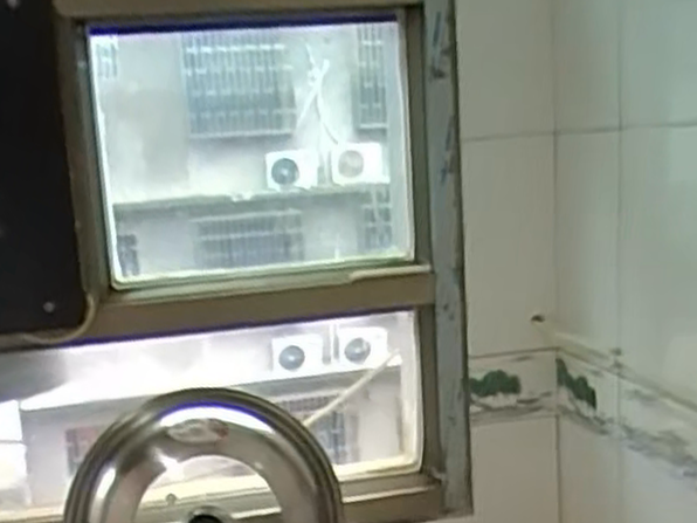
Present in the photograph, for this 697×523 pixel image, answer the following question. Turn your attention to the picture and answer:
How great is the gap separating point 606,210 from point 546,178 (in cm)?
9.8

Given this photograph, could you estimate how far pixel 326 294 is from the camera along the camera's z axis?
107.8 cm

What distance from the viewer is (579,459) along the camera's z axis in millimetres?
1048

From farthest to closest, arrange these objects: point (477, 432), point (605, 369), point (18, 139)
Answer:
point (477, 432)
point (605, 369)
point (18, 139)

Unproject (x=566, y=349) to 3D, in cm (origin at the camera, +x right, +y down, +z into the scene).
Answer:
(25.4, 10.3, 108.3)

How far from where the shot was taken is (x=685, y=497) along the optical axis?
0.869m

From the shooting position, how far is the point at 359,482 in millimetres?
1116

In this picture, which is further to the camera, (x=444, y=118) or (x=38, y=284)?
(x=444, y=118)

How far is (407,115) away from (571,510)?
1.643ft

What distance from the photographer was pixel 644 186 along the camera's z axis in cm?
115.2

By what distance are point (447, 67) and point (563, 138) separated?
0.519 feet

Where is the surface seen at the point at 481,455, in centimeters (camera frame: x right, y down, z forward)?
(16.0, 23.4, 110.7)

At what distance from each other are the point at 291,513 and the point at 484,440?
24.9cm

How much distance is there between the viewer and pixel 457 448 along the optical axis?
3.610 feet

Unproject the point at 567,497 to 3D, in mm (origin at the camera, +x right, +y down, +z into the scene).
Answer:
(252, 272, 1059)

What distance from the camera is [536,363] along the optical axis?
111.0cm

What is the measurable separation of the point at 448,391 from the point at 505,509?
6.17 inches

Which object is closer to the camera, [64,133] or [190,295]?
[64,133]

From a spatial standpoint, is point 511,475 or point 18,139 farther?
point 511,475

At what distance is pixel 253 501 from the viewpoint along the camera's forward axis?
103.9cm

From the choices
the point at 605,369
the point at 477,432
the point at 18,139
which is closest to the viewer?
the point at 18,139

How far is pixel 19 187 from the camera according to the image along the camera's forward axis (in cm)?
89.2

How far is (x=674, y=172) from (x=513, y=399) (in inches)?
12.90
